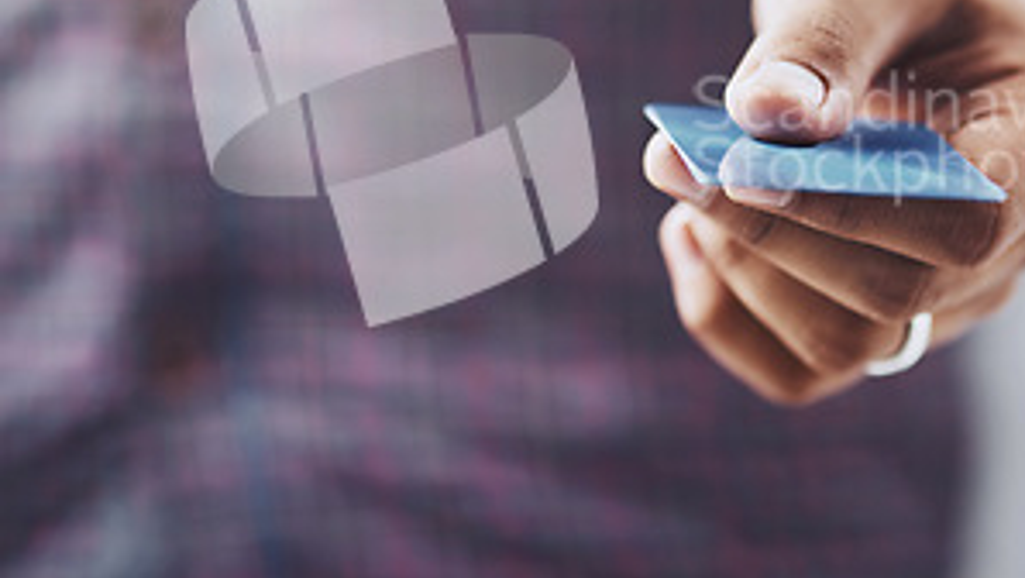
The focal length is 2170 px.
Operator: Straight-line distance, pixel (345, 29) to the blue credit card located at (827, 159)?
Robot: approx. 0.206 metres
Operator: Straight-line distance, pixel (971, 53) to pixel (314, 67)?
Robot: approx. 0.181 metres
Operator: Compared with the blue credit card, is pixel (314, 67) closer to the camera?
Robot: no
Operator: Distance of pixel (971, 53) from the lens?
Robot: approx. 0.510 metres
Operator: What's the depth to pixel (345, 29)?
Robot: approx. 0.598 metres
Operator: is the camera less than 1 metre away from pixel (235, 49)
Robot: yes
